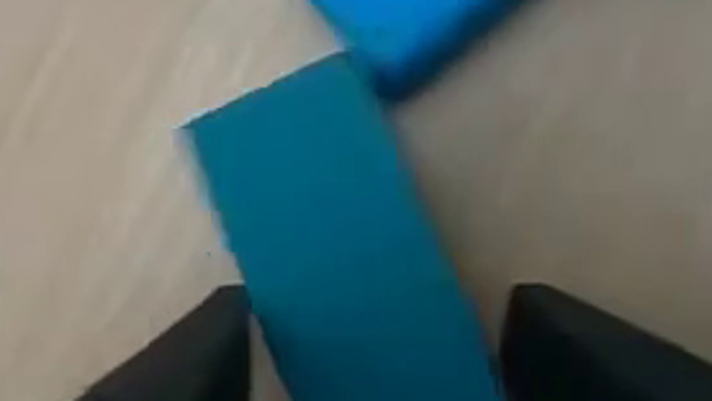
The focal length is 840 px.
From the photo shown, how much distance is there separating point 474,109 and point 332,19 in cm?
2.1

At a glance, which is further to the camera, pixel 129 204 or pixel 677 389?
pixel 129 204

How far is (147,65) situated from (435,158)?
4.0 centimetres

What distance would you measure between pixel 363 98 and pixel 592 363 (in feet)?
0.12

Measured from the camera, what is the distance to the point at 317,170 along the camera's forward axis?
0.313 feet

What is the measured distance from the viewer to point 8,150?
0.11 meters

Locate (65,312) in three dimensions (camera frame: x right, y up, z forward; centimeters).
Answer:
(-3.9, -1.5, 11.0)

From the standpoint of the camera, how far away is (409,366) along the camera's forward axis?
9.5 centimetres

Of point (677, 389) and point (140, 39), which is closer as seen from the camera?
point (677, 389)

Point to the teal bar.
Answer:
[371,335]

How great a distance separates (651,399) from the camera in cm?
7.4

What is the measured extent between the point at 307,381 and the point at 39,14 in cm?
6.1

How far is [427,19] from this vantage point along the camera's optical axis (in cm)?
9.8

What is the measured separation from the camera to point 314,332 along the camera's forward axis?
0.10 meters

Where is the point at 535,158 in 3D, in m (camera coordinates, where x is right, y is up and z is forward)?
(0.022, 0.005, 0.103)

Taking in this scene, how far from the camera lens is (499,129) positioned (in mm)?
103

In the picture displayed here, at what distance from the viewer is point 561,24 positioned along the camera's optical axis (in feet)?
0.34
